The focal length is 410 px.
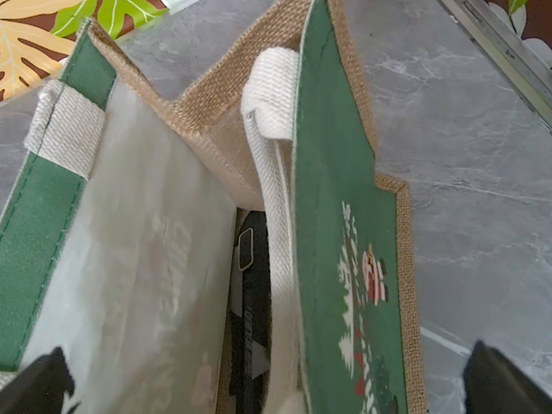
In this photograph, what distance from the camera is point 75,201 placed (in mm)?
205

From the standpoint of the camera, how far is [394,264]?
1.149 feet

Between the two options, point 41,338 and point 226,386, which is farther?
point 226,386

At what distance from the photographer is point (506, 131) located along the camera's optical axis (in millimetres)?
369

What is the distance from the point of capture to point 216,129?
20.3 centimetres

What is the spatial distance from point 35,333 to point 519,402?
0.593 ft

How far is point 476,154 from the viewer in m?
0.368

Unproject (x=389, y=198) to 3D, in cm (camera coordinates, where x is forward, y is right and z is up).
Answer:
(36.6, 9.7, 0.9)

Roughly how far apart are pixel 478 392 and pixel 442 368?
251 mm

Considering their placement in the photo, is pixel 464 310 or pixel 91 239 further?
pixel 464 310

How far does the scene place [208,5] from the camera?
1.709ft

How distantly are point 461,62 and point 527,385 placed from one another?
1.238ft

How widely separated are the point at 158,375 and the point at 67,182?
0.412 ft

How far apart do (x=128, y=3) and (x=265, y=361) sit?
467 millimetres

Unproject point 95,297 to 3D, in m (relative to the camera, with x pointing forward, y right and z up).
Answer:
(0.216, -0.093, -0.042)

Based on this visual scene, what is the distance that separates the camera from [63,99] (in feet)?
0.658

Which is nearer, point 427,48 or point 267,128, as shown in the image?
point 267,128

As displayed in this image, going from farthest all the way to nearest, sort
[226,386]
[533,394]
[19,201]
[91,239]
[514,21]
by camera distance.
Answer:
[514,21] → [226,386] → [91,239] → [19,201] → [533,394]

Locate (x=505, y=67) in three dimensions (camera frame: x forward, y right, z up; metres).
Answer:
(0.388, 0.217, 0.125)

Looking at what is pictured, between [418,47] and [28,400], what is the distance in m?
0.431

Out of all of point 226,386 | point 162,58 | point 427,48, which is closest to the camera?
point 226,386

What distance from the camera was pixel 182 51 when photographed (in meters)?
0.505

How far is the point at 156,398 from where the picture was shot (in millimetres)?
260
